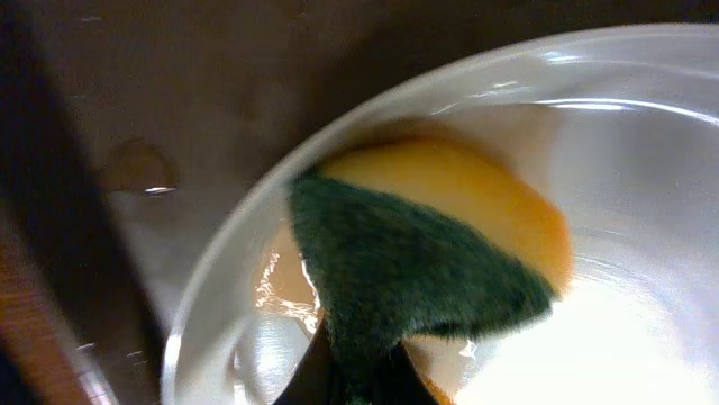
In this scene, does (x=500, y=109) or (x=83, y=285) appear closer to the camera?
(x=500, y=109)

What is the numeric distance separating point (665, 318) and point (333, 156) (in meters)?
0.10

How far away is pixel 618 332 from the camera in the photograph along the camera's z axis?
4.01 inches

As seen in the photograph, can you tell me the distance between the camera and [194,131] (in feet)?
0.29

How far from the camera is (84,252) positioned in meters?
0.10

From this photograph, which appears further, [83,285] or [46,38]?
[83,285]

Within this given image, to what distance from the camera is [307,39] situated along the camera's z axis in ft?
0.27

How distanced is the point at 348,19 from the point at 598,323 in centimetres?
10.3

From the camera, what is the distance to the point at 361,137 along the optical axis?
0.09 m

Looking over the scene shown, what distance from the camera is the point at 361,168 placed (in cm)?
8.0

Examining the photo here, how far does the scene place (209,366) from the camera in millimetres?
107

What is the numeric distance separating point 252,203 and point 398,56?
5.0 centimetres

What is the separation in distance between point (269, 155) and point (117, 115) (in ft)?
0.12

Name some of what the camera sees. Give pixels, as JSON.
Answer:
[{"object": "yellow-and-green sponge", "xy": [427, 253]}]

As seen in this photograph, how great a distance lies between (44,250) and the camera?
0.10 meters

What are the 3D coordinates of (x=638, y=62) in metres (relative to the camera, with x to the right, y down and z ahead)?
(0.059, -0.030, 0.076)

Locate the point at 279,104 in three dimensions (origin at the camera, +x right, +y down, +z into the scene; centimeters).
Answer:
(-1.9, -2.3, 8.6)
